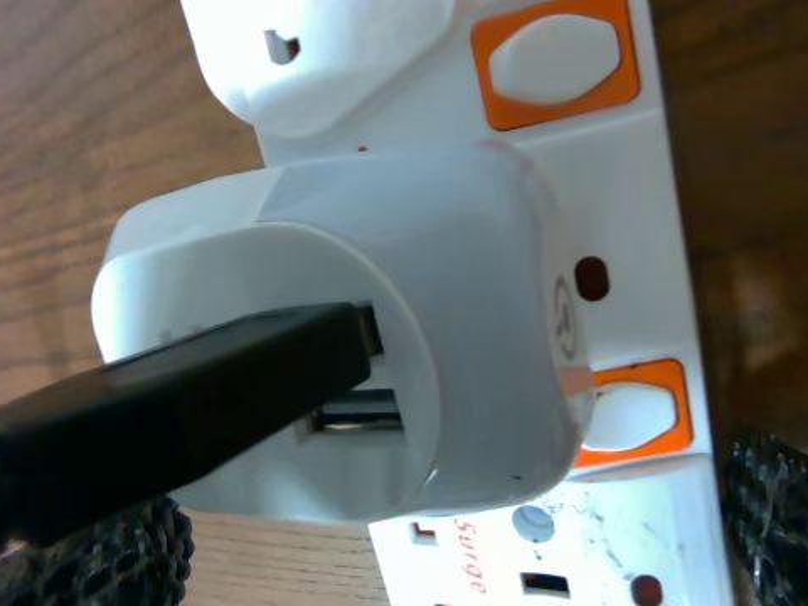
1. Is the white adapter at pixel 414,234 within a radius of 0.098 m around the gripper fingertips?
yes
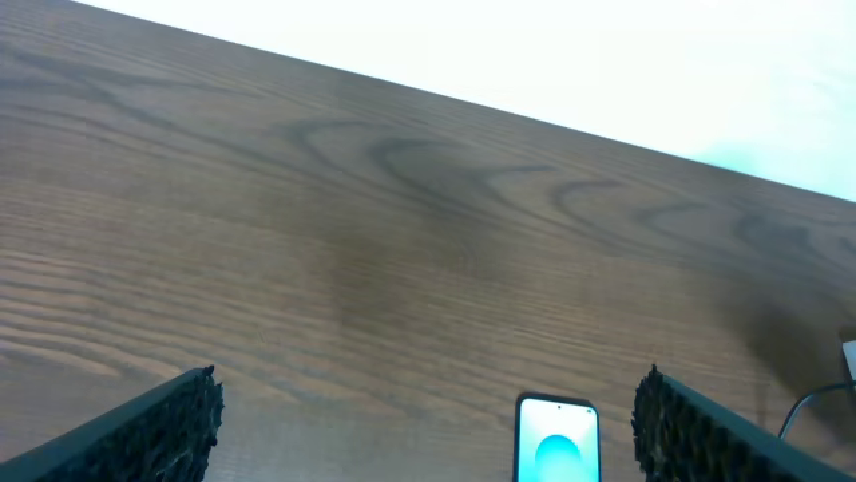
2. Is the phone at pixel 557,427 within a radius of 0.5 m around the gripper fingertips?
yes
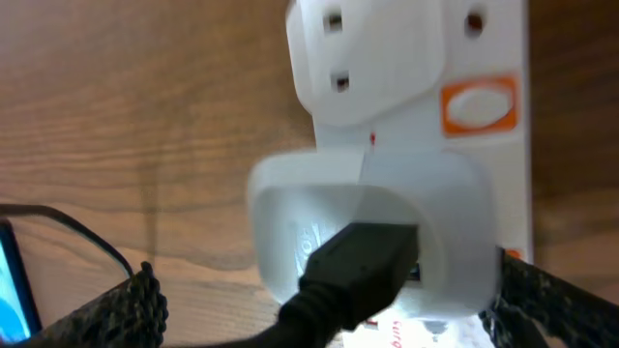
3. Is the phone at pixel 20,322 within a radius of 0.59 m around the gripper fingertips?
yes
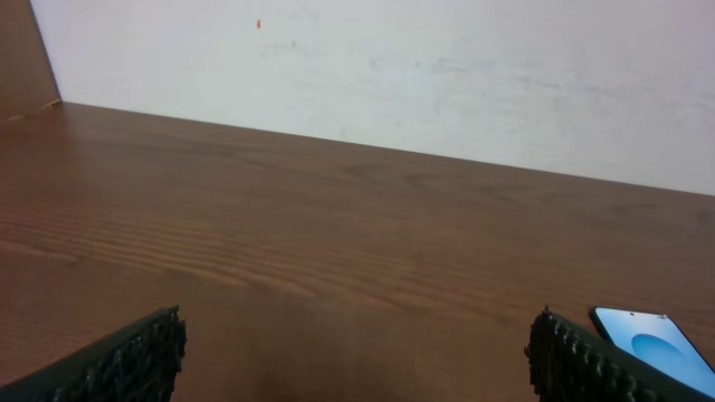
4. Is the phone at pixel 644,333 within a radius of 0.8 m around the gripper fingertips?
yes
